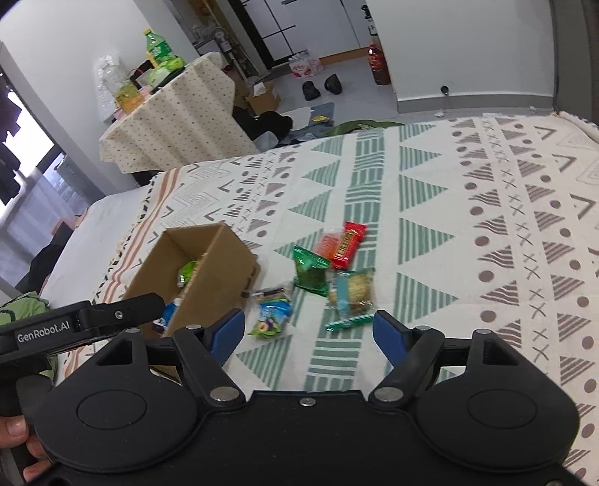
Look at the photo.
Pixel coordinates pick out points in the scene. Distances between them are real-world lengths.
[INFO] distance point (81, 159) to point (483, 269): 80 inches
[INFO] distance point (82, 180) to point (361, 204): 94 inches
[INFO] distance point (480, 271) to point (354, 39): 101 inches
